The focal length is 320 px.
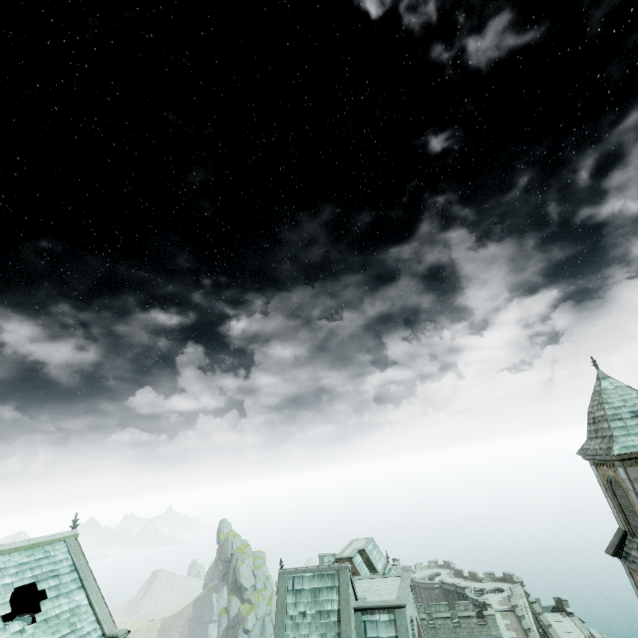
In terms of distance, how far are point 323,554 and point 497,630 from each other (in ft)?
71.3

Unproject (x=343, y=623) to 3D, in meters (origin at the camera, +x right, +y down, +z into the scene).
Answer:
(1.61, 20.03, 20.98)

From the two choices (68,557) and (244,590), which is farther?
(244,590)

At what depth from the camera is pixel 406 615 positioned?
2123 centimetres

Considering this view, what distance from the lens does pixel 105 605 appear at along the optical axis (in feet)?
68.6

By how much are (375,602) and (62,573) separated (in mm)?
21147

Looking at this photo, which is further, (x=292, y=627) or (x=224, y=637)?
(x=224, y=637)

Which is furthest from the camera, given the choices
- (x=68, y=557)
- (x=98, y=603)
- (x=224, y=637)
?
(x=224, y=637)

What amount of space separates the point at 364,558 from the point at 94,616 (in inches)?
1300

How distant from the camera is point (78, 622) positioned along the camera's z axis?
1939cm

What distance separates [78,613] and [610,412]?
36874 millimetres

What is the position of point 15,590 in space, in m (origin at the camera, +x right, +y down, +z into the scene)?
(-20.38, 18.24, 21.42)

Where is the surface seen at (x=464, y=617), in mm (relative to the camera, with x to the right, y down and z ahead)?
(16838, 34659, 37031)

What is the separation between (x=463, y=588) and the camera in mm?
60812

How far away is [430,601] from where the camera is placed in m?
64.7

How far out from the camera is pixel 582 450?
24.3 meters

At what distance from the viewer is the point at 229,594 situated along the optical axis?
76.4 meters

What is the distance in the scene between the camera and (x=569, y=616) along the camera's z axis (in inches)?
1432

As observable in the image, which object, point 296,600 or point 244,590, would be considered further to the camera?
point 244,590

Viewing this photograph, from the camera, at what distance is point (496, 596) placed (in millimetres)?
55000

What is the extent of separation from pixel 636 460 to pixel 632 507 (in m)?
3.18

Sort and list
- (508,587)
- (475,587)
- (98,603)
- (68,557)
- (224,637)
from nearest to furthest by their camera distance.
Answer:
(98,603), (68,557), (508,587), (475,587), (224,637)

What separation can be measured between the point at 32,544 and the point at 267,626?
7198 cm
